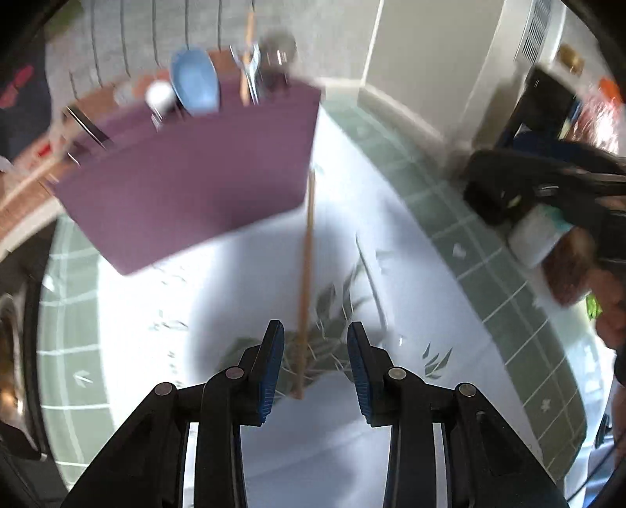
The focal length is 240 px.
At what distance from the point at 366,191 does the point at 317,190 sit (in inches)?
1.96

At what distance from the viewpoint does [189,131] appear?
0.330ft

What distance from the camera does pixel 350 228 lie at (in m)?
0.202

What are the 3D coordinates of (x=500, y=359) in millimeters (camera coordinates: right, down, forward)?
(158, 81, 147)

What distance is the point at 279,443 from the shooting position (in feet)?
0.364

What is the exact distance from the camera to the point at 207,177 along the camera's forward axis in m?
0.131

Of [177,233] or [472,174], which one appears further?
[472,174]

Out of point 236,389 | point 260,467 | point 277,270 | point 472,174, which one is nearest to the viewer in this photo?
point 236,389

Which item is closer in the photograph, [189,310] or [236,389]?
[236,389]

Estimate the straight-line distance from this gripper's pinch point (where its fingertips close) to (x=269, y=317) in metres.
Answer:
0.038

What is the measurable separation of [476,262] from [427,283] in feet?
0.225

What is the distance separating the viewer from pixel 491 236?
204 millimetres

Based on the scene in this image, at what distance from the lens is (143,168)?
100 mm

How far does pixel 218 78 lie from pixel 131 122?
0.252 ft

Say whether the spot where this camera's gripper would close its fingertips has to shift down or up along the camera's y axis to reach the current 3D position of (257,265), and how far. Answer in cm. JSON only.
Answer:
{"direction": "up", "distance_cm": 3.3}

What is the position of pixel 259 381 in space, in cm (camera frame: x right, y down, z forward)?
(-1.8, 3.7, 6.9)

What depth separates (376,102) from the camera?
0.956 feet

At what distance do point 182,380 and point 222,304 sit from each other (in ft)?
0.195

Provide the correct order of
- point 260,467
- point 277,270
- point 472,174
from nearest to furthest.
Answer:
point 260,467 → point 277,270 → point 472,174

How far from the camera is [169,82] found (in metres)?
0.111

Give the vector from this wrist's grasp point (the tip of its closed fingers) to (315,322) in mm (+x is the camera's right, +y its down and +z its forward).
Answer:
(1, 4, 25)

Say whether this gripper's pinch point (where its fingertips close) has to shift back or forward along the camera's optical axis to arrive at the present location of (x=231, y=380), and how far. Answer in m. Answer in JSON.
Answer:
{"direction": "back", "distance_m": 0.062}

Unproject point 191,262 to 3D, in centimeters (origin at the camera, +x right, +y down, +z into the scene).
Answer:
(-9.4, -0.1, 16.7)

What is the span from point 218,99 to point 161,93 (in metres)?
0.047

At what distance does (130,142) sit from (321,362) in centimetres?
16.9

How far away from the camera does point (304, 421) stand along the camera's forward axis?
0.120 meters

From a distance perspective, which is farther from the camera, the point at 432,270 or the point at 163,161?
the point at 432,270
